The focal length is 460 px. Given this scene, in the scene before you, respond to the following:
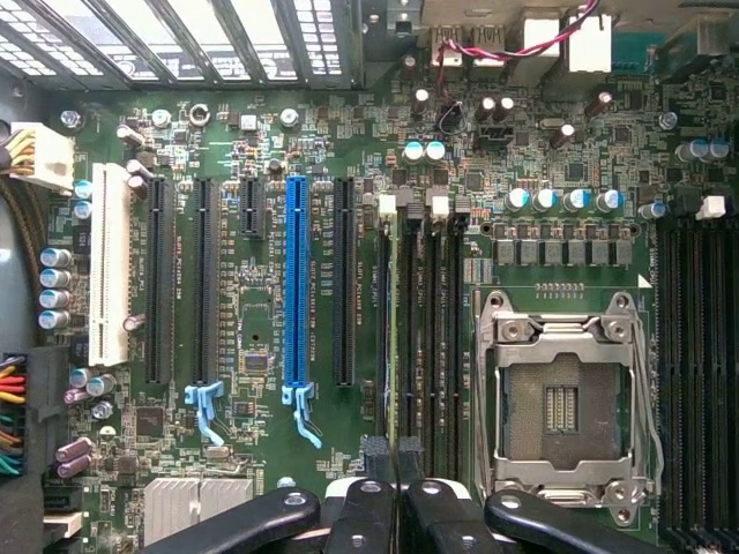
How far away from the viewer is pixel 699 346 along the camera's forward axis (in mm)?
199

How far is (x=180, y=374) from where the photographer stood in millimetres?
203

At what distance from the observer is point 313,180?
8.08 inches

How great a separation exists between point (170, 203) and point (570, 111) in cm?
18.5

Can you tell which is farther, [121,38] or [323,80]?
[323,80]

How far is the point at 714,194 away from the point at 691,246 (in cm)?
2.6

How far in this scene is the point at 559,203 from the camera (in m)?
0.20

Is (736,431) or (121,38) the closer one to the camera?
(121,38)

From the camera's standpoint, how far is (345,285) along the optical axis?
0.650 feet

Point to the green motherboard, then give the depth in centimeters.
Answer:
(267, 450), 20.1 centimeters

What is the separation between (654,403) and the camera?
0.20 metres

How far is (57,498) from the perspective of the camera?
7.68 inches

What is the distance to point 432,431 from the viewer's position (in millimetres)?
199

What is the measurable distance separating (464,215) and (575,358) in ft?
0.26

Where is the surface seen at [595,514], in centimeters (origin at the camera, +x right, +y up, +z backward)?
(10.0, -10.3, -19.9)

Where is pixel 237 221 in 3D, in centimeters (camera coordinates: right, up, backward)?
(-5.9, 2.8, -20.5)

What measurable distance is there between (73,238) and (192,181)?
59 mm
